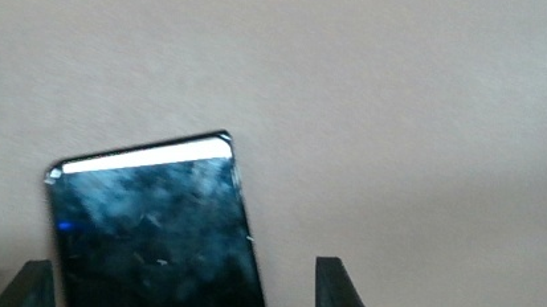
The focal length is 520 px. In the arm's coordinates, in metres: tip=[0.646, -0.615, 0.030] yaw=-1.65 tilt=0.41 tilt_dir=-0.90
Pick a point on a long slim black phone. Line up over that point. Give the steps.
Long slim black phone: pixel (156, 261)
Spot straight below the gripper: (165, 260)
Gap right in the picture ≈ -0.003 m
Gap up in the picture ≈ 0.000 m
Picture right, in the arm's axes = (cos(yaw), sin(yaw)) = (cos(-1.65), sin(-1.65)) = (-0.079, -0.997)
Picture up, in the arm's axes = (-sin(yaw), cos(yaw)) = (0.997, -0.079)
Move = gap right × picture right + gap up × picture up = -0.003 × (-0.079, -0.997) + 0.000 × (0.997, -0.079) = (0.000, 0.003) m
Target = tip + move = (0.646, -0.615) + (0.000, 0.003) = (0.646, -0.612) m
Distance to move = √(0.000² + 0.003²) = 0.003 m
Lined up before the move (within 0.02 m)? 0.003 < 0.02, so yes
